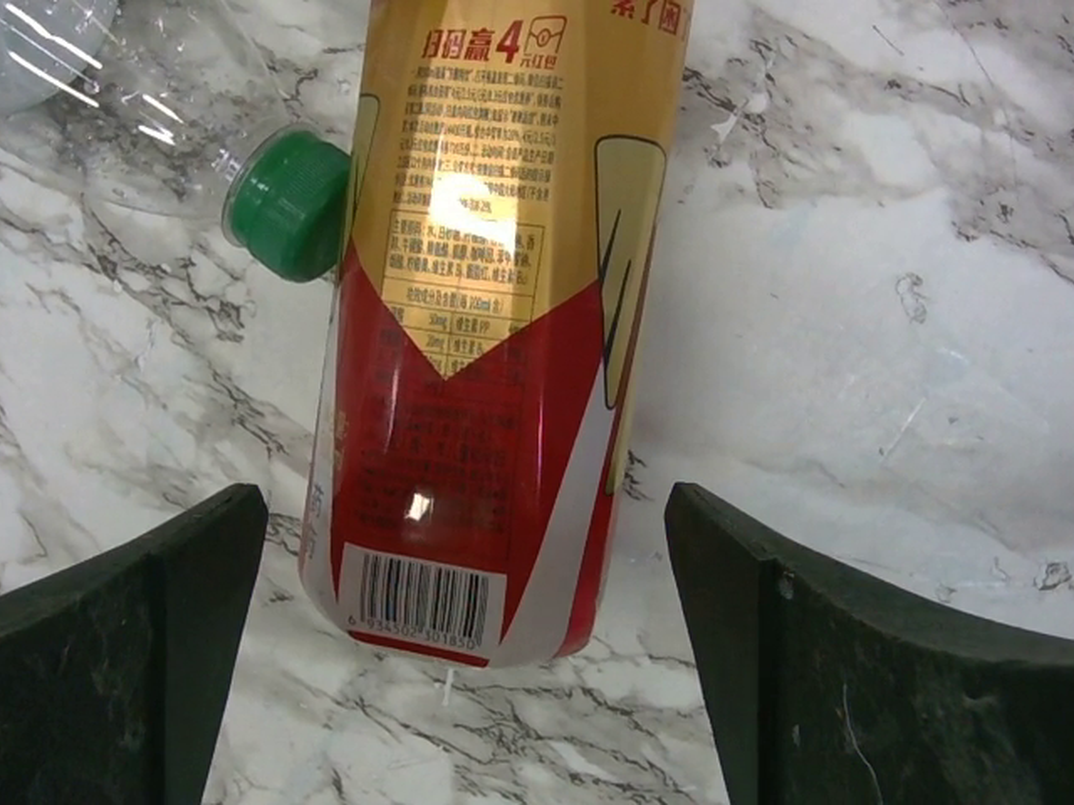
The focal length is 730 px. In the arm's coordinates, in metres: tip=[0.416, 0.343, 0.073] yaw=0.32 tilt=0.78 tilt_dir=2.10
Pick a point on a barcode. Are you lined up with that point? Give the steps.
Barcode: at (427, 602)
Going straight down, the gripper lands at: (460, 497)
Gap right in the picture: about -0.004 m
Gap up in the picture: about -0.018 m
Picture right, in the arm's axes = (cos(yaw), sin(yaw)) = (cos(0.32), sin(0.32)) = (0.949, 0.315)
Picture up, in the arm's axes = (-sin(yaw), cos(yaw)) = (-0.315, 0.949)
Move = gap right * picture right + gap up * picture up = -0.004 * (0.949, 0.315) + (-0.018) * (-0.315, 0.949) = (0.002, -0.018) m
New position = tip + move = (0.416, 0.343) + (0.002, -0.018) = (0.418, 0.325) m
Length of the move = sqrt(0.002^2 + (-0.018)^2) = 0.018 m
Lined up (within 0.02 m)? 0.018 < 0.02, so yes
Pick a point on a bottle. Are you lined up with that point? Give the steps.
Bottle: at (516, 126)
Going straight down, the gripper lands at: (460, 497)
Gap right in the picture: about 0.014 m
Gap up in the picture: about 0.069 m
Picture right, in the arm's axes = (cos(yaw), sin(yaw)) = (cos(0.32), sin(0.32)) = (0.949, 0.315)
Picture up, in the arm's axes = (-sin(yaw), cos(yaw)) = (-0.315, 0.949)
Move = gap right * picture right + gap up * picture up = 0.014 * (0.949, 0.315) + 0.069 * (-0.315, 0.949) = (-0.008, 0.070) m
New position = tip + move = (0.416, 0.343) + (-0.008, 0.070) = (0.408, 0.413) m
Length of the move = sqrt((-0.008)^2 + 0.070^2) = 0.070 m
Lined up (within 0.02 m)? 0.070 >= 0.02, so no
